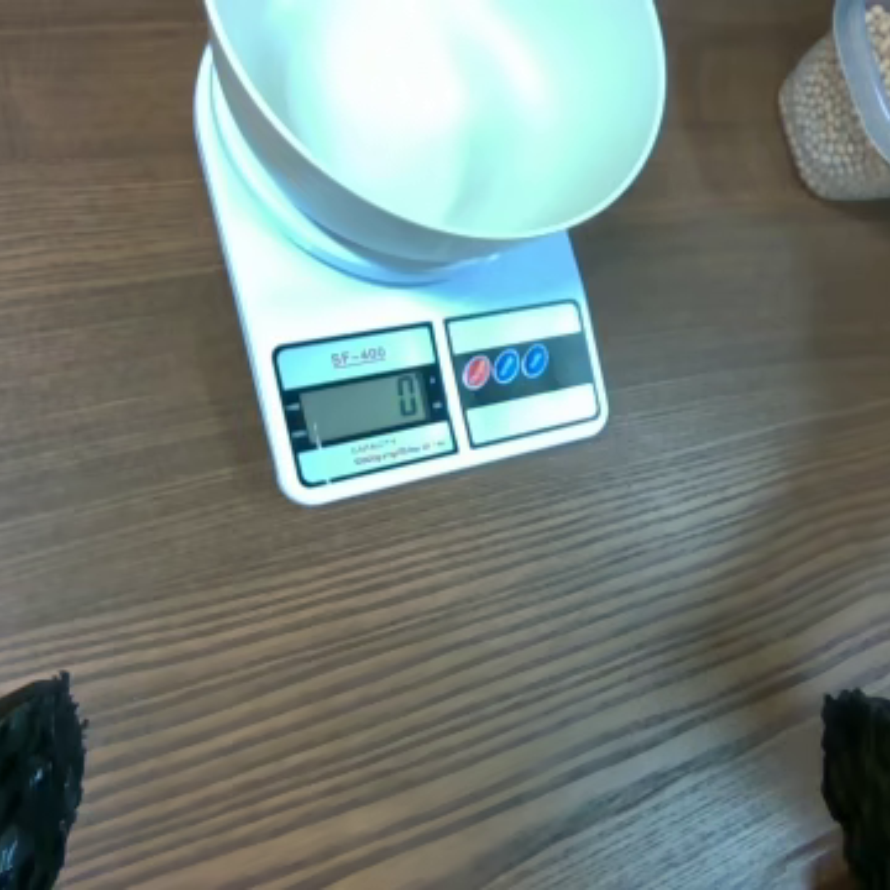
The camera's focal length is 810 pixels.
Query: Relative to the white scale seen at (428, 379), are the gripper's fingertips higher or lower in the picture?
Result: lower
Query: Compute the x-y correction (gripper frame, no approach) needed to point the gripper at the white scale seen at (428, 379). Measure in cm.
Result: left: 1.8 centimeters / down: 4.8 centimeters
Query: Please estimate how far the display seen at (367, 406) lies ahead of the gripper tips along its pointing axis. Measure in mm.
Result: approx. 220 millimeters
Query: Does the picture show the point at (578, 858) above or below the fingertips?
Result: below
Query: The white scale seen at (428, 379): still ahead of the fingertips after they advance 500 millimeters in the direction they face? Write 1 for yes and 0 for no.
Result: 0
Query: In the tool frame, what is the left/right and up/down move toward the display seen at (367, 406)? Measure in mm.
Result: left: 41 millimeters / down: 53 millimeters
